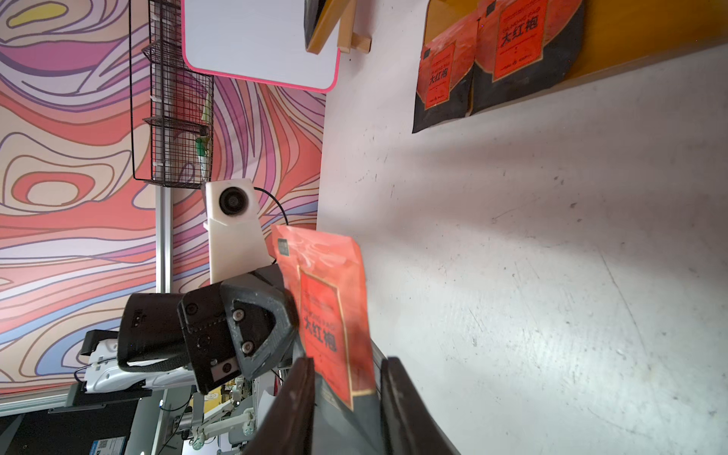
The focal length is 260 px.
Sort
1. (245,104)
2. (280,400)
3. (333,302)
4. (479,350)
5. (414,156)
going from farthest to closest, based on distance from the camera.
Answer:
(245,104), (414,156), (479,350), (333,302), (280,400)

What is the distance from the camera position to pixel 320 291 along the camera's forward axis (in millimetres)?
113

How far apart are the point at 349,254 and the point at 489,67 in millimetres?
208

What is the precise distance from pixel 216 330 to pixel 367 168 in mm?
323

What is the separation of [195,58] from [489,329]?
580mm

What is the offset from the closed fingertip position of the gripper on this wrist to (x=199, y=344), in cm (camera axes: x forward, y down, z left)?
(9.2, 2.9, 11.2)

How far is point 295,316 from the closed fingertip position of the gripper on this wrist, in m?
0.055

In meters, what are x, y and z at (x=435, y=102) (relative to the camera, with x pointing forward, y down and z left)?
(0.264, -0.120, -0.087)

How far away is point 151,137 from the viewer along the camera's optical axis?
22.52 inches

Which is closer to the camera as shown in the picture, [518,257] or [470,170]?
[518,257]

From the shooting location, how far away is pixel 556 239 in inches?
6.71

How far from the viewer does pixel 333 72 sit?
1.467 ft

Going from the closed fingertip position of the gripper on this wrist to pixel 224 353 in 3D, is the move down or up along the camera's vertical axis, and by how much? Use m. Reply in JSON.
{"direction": "down", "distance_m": 0.039}

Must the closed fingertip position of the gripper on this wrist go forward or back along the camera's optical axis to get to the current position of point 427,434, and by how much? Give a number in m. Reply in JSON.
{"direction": "back", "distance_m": 0.035}

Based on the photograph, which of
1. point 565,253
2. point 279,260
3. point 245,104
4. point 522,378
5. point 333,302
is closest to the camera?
point 333,302

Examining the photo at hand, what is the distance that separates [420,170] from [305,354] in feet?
0.776

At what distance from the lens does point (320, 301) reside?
4.49 inches

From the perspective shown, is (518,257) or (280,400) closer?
(280,400)

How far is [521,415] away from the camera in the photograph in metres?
0.187

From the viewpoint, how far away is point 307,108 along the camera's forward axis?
0.712 metres

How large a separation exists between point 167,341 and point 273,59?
42.7cm

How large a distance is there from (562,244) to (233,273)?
241 millimetres

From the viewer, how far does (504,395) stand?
0.199m

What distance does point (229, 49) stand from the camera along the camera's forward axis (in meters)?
0.444

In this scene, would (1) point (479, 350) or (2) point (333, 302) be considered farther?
(1) point (479, 350)

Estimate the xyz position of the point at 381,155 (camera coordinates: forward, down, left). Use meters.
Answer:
(0.394, -0.104, -0.046)

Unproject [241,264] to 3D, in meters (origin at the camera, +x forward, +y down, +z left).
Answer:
(0.213, 0.029, 0.092)
